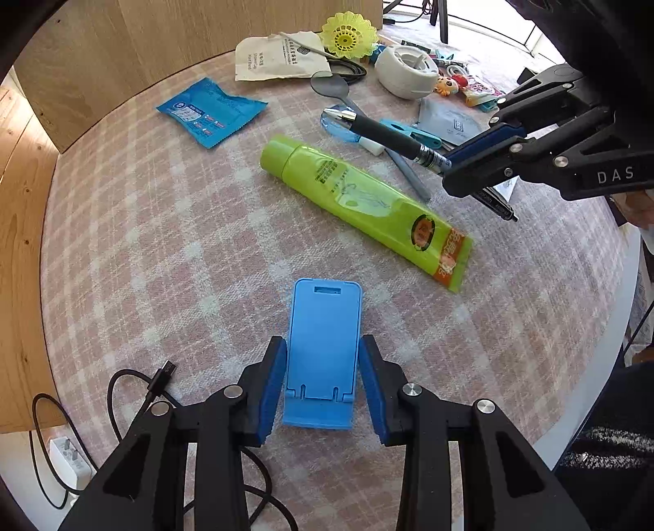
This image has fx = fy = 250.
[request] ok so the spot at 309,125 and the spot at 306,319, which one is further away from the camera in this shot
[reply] The spot at 309,125 is more distant.
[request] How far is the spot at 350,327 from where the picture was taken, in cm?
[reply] Its depth is about 12.0 cm.
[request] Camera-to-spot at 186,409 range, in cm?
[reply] Depth: 7.0 cm.
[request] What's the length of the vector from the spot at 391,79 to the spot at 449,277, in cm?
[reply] Looks like 18.1 cm.
